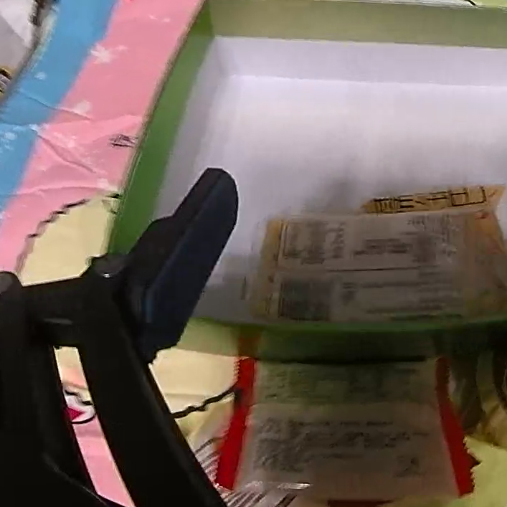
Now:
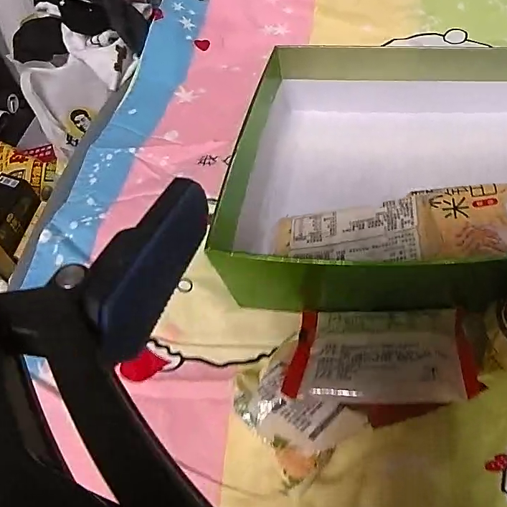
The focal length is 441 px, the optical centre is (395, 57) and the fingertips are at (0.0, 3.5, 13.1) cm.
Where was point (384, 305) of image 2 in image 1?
[341, 356]
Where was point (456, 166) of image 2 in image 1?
[430, 154]
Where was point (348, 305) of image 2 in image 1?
[294, 355]
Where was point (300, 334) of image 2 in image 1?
[234, 393]
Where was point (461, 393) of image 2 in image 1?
[450, 489]
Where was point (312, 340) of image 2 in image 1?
[249, 404]
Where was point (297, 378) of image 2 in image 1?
[233, 465]
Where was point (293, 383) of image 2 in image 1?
[228, 470]
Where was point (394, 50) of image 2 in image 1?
[356, 3]
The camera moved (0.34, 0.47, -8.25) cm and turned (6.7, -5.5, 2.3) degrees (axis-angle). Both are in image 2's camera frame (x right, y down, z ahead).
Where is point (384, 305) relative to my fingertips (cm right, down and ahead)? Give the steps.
Match in image 1: (341, 356)
Lens distortion: too large to triangulate
Depth by eye: about 22.2 cm
Right of the camera: about -0.7 cm
Down from the camera: about 14.1 cm
From the fingertips = (right, down, depth) - fingertips = (-0.7, 14.1, 22.2) - (0.0, 3.5, 13.1) = (-0.7, 10.6, 9.1) cm
Would the fingertips close on that exact spot? no
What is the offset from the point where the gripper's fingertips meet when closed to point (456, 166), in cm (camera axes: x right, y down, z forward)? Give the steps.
Match in image 1: (430, 154)
Lens distortion: small
Corrected for the turn = (430, 154) rotated by (-6.7, 5.5, -2.3) degrees = (480, 209)
Parallax in y = 209 - 166 = 43 px
Pixels from centre = 209 - 57 = 152 px
Depth = (focal length * move down - pixels from centre * move ahead) / parallax = (441 * 0.47 - 152 * (-8.25)) / 43 = (207.27 - (-1254)) / 43 = 1461.27 / 43 = 34.0 cm
Right of the camera: about 4.8 cm
Down from the camera: about 8.7 cm
From the fingertips = (right, down, depth) - fingertips = (4.8, 8.7, 34.0) - (0.0, 3.5, 13.1) = (4.8, 5.2, 20.9) cm
Would the fingertips close on that exact spot? no
